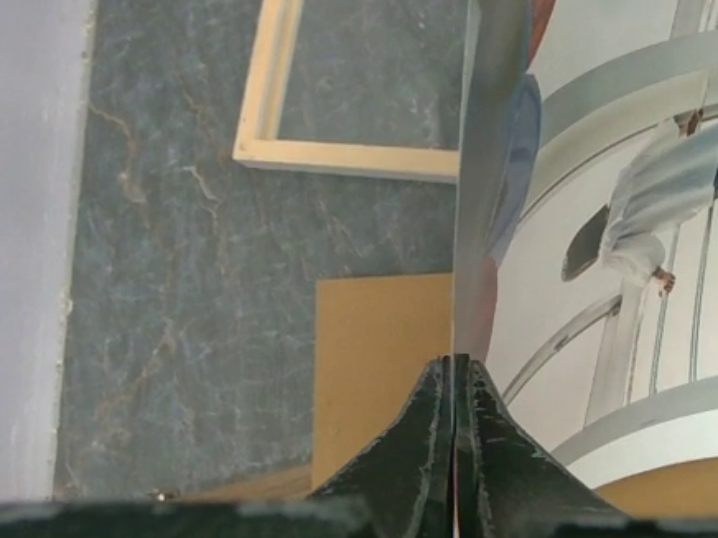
Find out if the spot at pixel <396, 134> is farther than 20 centimeters from the camera Yes.
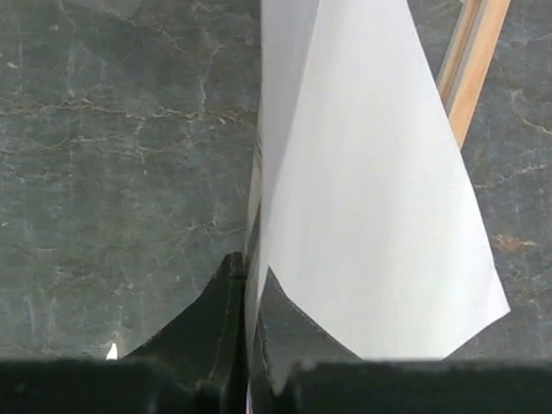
Find out if the spot at pixel <380, 367> is farther than 8 centimeters from the camera No.
